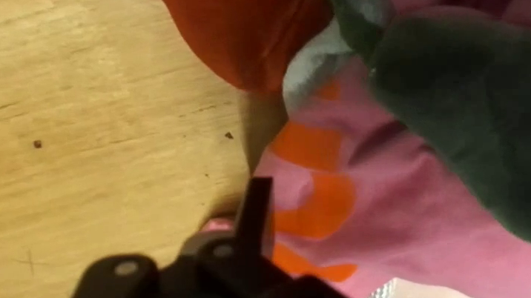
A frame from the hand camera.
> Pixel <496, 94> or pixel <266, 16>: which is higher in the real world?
pixel <496, 94>
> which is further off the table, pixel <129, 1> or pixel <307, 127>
pixel <307, 127>
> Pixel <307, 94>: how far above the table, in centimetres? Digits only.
7.6
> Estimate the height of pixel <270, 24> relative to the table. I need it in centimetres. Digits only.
6.0
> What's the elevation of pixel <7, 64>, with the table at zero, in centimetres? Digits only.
0.0
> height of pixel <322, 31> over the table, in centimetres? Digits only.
6.8
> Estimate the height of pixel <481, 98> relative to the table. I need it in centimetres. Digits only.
10.9
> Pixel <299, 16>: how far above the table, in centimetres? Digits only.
6.3
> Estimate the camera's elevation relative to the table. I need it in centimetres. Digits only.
23.3
